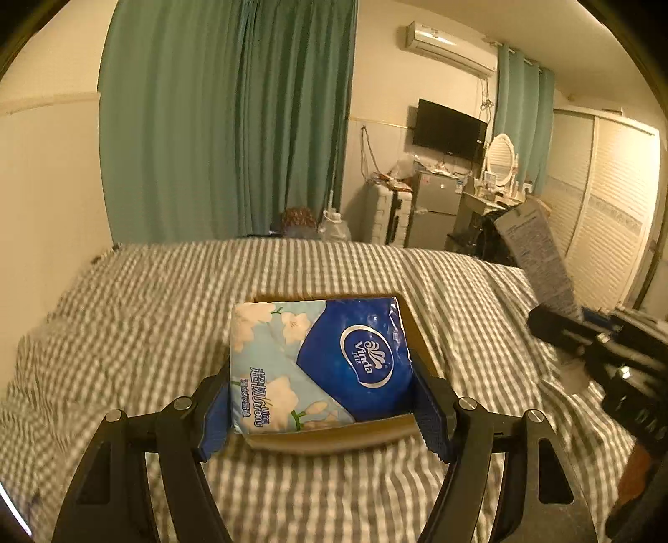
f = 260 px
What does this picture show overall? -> A black two-jawed gripper is positioned around a blue pack with white flowers in front of a checkered bed cover, with furniture and curtains behind.
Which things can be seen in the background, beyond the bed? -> Green curtains, an air conditioner, a television, a suitcase, a small fridge, an oval mirror and a white sliding-door wardrobe.
Is the tissue pack seen at (317, 359) farther from the camera than point (113, 224), or is it the other way around? -> Point (113, 224)
Say the depth of point (492, 285). No need to be exact. Write numbers in words. -> Fifty-six centimetres
I want to know how far point (225, 135) is from the camera. No need to be exact. Write numbers in words. -> One hundred fifty-nine centimetres
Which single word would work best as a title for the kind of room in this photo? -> Bedroom
